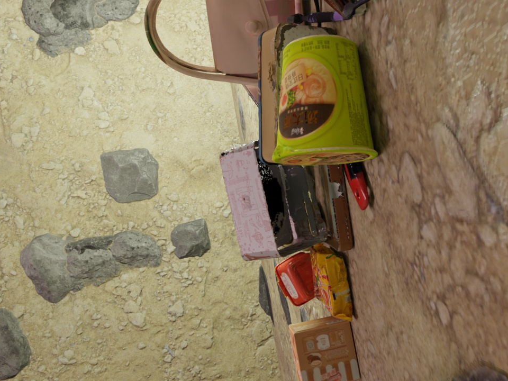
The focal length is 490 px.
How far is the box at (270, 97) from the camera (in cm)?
60.4
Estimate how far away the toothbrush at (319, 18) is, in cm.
60.5
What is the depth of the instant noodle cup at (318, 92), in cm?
51.9
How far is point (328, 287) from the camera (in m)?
0.75
